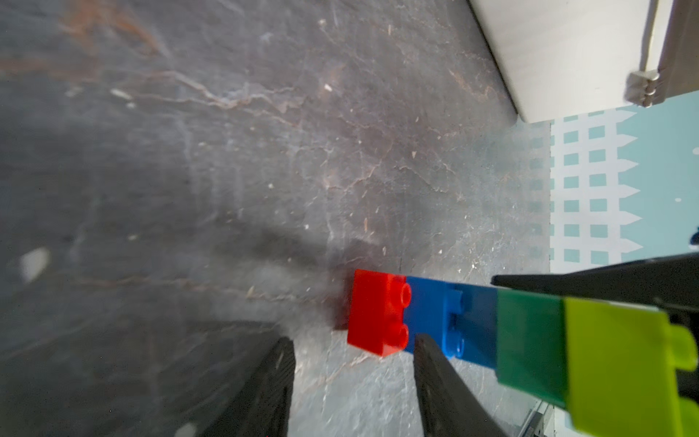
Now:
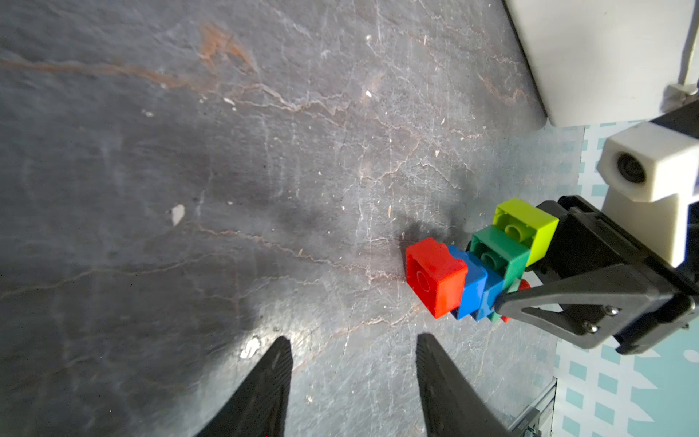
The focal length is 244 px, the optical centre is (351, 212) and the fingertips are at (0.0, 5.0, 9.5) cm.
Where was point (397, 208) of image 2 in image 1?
[374, 220]
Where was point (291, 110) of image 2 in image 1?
[223, 106]
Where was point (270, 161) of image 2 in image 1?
[195, 174]
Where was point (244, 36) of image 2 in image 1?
[142, 7]
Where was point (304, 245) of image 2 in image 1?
[255, 281]
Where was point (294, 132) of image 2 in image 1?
[230, 135]
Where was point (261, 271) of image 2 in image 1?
[192, 327]
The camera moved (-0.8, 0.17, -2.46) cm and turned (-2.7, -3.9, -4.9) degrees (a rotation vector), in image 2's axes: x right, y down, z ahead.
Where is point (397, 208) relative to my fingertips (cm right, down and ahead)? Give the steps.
Same point in image 1: (374, 220)
Lens distortion: small
Corrected for the turn = (374, 220) rotated by (2.7, 3.9, 4.9) degrees = (391, 211)
Disparity in x = 391 - 397 = -6 px, too small to triangulate
Depth by eye ≈ 16.0 cm
Right of the camera = (x - centre x) · depth / focal length = (397 - 351) · 16.0 / 244 = 3.0 cm
Down from the camera = (y - centre y) · depth / focal length = (208 - 212) · 16.0 / 244 = -0.3 cm
Offset = (right, down, depth) - fingertips = (3.0, -0.3, 16.0) - (0.0, 5.0, 9.5) = (3.0, -5.3, 6.5) cm
Between the fingers? no
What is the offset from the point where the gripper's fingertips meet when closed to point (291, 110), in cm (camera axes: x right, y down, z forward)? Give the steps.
Same point in image 1: (223, 106)
Lens distortion: small
Corrected for the turn = (223, 106) rotated by (2.7, 3.9, 4.9) degrees = (251, 86)
Disparity in x = 251 - 291 = -40 px
Pixels from centre = 251 - 351 = -100 px
Depth = (focal length · move right - pixels from centre · move ahead) / disparity = (244 · (-0.8) - (-100) · (-2.46)) / (-40) = (-195.2 - 246) / (-40) = -441.2 / (-40) = 11.0 cm
Right of the camera ≈ -2.7 cm
Down from the camera ≈ -4.3 cm
Offset = (right, down, depth) - fingertips = (-2.7, -4.3, 11.0) - (0.0, 5.0, 9.5) = (-2.7, -9.3, 1.5) cm
Between the fingers? no
